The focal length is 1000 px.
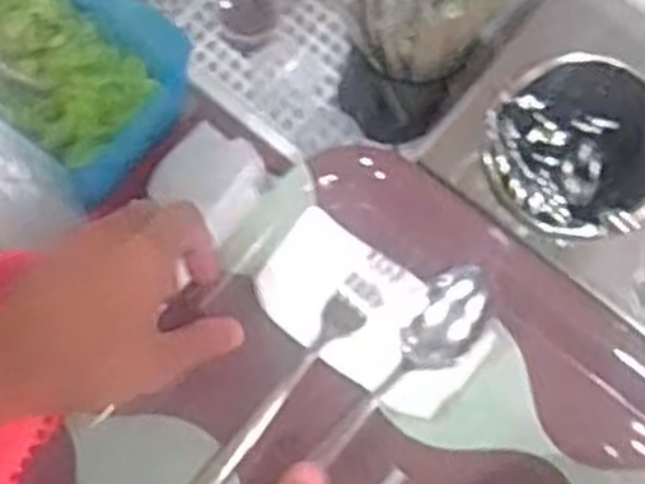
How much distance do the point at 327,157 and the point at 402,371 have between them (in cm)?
13.7

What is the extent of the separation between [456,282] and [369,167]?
0.284 feet

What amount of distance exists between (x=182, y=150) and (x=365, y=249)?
0.676ft

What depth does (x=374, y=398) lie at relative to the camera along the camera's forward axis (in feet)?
1.807

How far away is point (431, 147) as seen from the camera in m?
0.632

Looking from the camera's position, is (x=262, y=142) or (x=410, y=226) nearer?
(x=410, y=226)

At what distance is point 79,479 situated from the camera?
0.513 metres

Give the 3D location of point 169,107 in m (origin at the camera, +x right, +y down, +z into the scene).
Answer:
(-0.109, -0.094, 0.710)

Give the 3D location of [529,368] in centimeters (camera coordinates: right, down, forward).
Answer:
(11.4, 7.2, 57.1)

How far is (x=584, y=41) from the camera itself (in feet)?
2.036

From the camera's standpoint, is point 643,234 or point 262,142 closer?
point 643,234

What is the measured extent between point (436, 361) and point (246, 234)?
126 mm

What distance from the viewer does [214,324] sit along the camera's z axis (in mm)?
528

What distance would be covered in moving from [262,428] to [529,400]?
0.148 m

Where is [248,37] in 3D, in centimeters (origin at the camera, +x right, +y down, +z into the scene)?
(-5.9, -15.4, 78.3)

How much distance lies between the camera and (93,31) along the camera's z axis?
2.411 ft

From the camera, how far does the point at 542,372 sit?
57.2cm

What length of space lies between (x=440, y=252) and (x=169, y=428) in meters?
0.179

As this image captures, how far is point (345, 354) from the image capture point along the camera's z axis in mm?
555

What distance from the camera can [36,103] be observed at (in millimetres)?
719
